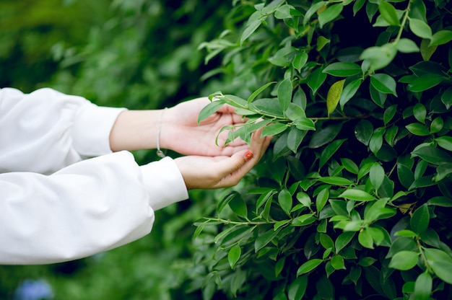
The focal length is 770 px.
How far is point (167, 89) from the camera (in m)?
1.460
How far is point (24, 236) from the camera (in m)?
0.871
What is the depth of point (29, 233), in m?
0.872
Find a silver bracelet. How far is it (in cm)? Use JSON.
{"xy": [158, 135], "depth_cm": 108.6}
